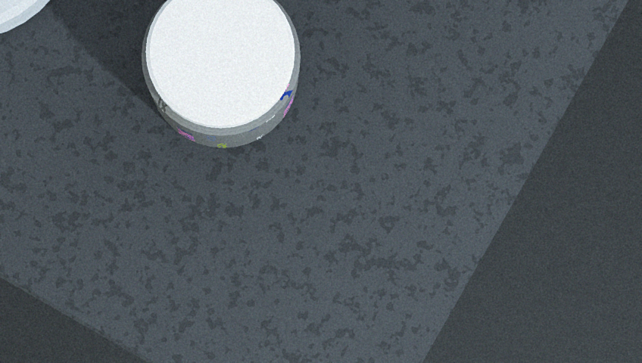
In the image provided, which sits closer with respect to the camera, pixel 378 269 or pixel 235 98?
pixel 235 98

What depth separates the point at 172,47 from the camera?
107.3 cm

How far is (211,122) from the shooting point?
1.072 meters

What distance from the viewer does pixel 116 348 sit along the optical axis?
1805mm

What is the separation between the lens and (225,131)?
1.089 meters

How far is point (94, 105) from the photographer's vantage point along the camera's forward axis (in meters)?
1.165

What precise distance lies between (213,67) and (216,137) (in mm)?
44

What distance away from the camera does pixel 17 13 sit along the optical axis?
1.135 m

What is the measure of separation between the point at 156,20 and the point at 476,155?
0.659ft

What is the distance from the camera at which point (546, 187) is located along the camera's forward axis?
1824 mm

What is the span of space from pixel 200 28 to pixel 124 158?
0.389 ft

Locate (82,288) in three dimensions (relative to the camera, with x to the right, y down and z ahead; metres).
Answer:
(-0.127, 0.057, 1.158)

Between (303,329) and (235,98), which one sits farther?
(303,329)

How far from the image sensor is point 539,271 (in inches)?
71.60

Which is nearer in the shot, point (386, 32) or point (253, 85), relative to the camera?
point (253, 85)

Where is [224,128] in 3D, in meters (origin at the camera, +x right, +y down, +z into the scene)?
(-0.048, -0.027, 1.087)

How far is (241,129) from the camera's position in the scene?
42.90 inches

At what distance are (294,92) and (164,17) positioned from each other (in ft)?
0.320

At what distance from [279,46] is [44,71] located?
15.7 cm

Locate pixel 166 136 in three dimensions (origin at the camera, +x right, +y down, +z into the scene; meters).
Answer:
(-0.083, -0.024, 1.165)

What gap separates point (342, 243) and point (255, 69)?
0.134 m
